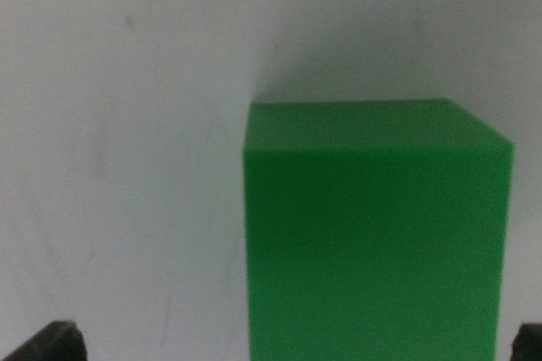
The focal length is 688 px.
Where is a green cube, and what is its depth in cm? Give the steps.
Location: (373, 242)
Endpoints: (247, 244), (505, 240)
Span in the image = sqrt((505 - 247)^2 + (244 - 240)^2) = 258 px
Actual span: about 4.9 cm
Depth = focal length * actual span / span in the image = 688 * 4.9 / 258 = 13.1 cm
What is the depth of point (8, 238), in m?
0.179
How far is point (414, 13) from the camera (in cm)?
16.1
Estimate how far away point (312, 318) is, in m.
0.136
